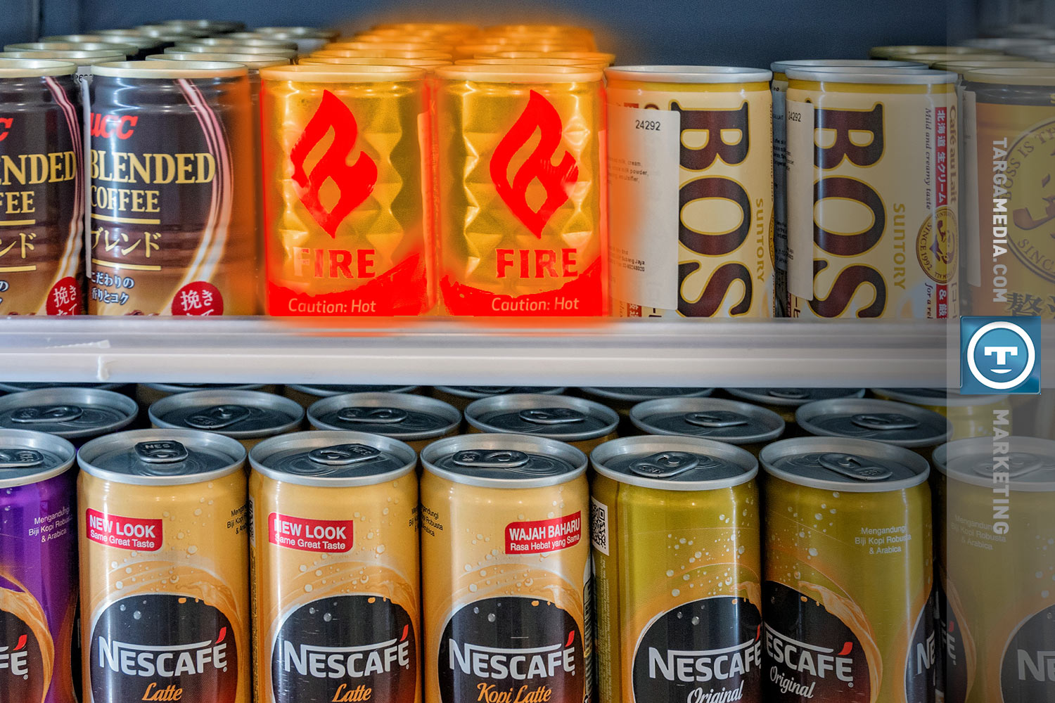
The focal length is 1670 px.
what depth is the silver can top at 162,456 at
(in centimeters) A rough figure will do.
About 53 centimeters from the camera.
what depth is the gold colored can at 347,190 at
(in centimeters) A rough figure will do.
About 51 centimeters from the camera.
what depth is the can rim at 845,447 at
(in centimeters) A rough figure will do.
About 54 centimeters from the camera.
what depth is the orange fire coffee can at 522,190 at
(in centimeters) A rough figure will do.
About 51 centimeters from the camera.
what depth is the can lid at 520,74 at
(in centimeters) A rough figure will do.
About 50 centimeters from the camera.
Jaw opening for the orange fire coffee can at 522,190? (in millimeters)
roughly 51 millimeters
